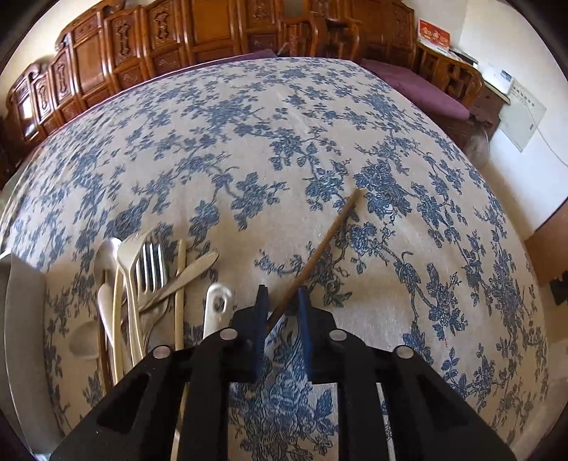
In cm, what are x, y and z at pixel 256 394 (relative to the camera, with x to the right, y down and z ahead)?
(-1.4, 8.6, 9.9)

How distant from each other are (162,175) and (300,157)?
133mm

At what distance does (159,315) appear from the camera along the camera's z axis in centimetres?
12.0

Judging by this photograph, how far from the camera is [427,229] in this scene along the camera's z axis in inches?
6.02

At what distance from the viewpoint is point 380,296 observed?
0.419ft

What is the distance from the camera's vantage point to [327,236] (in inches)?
5.88

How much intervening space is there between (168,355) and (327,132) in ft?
0.770

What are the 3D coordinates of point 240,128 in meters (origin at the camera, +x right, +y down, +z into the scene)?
(-0.046, -0.120, 0.212)

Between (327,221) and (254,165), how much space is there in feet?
0.273

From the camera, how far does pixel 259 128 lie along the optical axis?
21.4cm

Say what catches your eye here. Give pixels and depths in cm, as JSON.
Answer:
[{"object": "brown chopstick", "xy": [325, 241], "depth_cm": 14.7}]

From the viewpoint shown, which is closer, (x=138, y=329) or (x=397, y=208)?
(x=138, y=329)

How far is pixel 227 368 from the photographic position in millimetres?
62

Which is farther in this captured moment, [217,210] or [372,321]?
[217,210]

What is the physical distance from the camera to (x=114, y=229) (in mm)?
151

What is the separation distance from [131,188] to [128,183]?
1.2cm

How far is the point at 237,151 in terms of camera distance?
0.638 ft

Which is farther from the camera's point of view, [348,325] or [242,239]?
[242,239]
